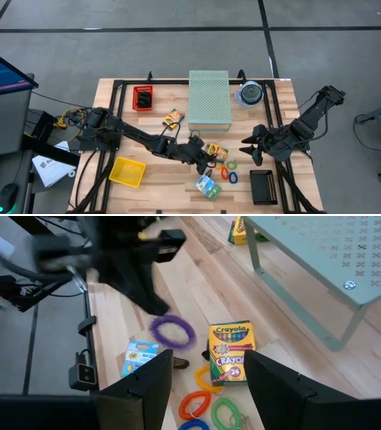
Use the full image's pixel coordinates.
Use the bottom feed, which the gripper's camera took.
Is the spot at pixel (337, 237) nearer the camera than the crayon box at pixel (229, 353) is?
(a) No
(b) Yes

(b)

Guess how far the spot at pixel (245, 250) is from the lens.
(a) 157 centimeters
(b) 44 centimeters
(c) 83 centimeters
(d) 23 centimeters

(b)

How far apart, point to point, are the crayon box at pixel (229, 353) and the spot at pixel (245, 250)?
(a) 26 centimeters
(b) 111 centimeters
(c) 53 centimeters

(a)

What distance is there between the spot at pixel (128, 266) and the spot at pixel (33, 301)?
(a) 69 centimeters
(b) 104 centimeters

(a)

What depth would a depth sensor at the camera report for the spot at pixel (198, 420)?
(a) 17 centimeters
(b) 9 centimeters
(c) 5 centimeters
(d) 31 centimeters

(d)

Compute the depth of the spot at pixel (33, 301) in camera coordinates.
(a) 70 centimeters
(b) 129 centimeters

(a)

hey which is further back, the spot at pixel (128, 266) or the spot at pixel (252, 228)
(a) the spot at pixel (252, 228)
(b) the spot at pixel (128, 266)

(a)

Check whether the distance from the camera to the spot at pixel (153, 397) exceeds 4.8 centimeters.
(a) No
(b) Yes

(b)

